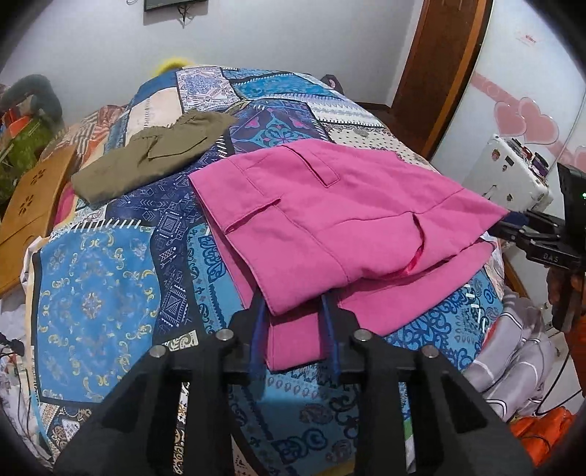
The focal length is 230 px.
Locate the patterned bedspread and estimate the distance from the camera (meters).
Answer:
[103, 278], 0.172 meters

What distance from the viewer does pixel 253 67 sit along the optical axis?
126.3 centimetres

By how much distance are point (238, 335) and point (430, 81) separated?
2397 millimetres

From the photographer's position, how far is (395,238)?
5.62 inches

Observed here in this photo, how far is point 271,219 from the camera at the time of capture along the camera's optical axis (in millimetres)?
151

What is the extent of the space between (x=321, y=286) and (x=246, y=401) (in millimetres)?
80

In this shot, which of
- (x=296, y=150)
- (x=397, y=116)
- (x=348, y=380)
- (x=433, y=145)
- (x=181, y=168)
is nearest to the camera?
(x=348, y=380)

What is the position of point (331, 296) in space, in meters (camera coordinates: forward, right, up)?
(0.112, 0.019, -0.031)

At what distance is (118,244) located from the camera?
0.20 metres

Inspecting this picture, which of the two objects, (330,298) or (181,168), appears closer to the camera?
(330,298)

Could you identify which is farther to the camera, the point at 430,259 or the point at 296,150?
the point at 296,150

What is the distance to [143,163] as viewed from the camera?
31.2 centimetres

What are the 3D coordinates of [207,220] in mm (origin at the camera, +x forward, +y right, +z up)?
(200, -81, 14)

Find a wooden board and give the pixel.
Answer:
(33, 197)

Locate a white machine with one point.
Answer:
(513, 176)

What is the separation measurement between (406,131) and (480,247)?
218.6 centimetres

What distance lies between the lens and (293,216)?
5.98 inches

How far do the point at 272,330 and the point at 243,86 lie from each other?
0.70 metres

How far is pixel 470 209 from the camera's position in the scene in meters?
0.18

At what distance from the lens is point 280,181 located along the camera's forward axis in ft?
0.60
